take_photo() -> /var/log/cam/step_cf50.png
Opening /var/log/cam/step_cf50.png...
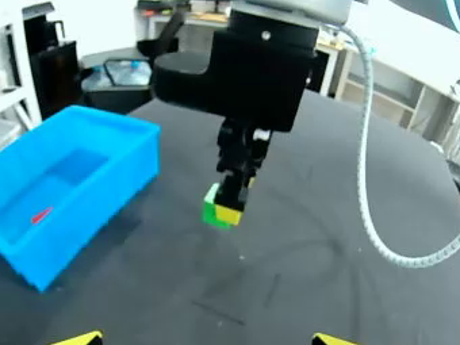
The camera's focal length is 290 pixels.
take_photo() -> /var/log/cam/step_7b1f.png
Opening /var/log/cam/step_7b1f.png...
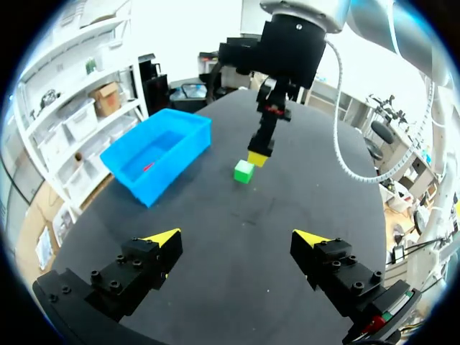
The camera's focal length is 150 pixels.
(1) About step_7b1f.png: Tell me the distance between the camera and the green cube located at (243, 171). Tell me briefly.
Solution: Maybe 284 mm.
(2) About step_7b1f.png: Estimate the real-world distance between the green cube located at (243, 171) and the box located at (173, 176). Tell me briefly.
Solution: Around 141 mm.
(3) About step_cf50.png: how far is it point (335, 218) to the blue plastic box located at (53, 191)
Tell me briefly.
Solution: ~375 mm
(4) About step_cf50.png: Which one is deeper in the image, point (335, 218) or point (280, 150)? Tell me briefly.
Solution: Farther: point (280, 150)
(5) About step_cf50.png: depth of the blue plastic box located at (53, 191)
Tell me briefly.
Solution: Its depth is about 327 mm.
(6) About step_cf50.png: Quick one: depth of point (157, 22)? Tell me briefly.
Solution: About 2457 mm.
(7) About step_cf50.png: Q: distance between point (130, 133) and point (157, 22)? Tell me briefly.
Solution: ~2608 mm
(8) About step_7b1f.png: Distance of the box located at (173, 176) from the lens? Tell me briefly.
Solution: Approximately 286 mm.
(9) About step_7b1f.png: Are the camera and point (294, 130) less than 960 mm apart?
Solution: Yes.
